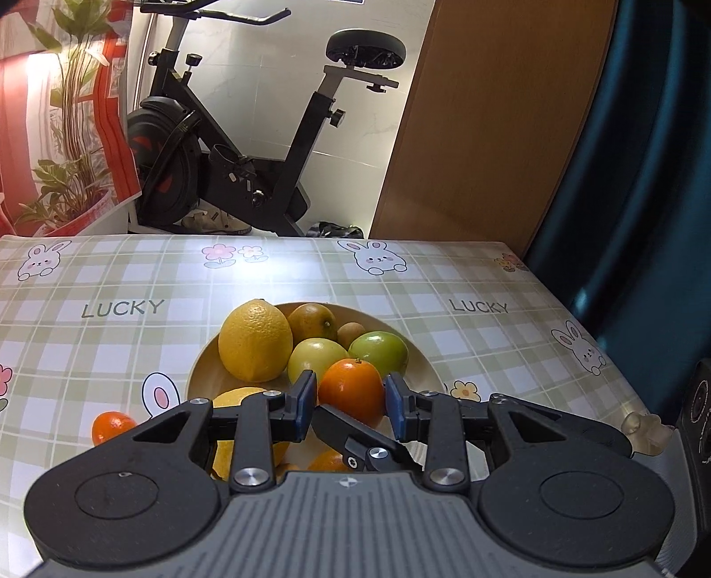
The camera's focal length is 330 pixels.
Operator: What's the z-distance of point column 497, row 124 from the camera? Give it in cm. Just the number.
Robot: 46.0
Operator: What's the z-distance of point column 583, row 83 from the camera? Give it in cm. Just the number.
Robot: 36.4
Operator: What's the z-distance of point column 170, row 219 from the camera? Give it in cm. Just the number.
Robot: 106.2
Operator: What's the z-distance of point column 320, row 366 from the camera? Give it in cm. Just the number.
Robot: 22.1
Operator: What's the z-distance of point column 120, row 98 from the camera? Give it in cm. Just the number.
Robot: 73.6
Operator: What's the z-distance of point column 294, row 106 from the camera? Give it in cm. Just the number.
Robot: 104.3
